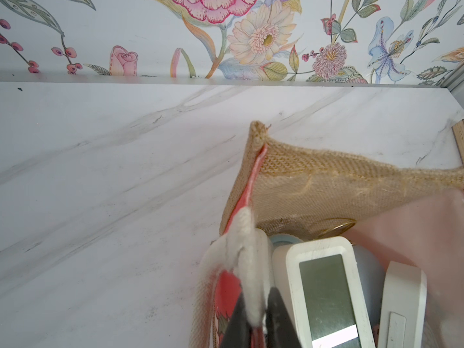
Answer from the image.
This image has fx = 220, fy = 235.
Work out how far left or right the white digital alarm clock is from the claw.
Right 4.6 cm.
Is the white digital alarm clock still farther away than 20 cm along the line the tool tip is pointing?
No.
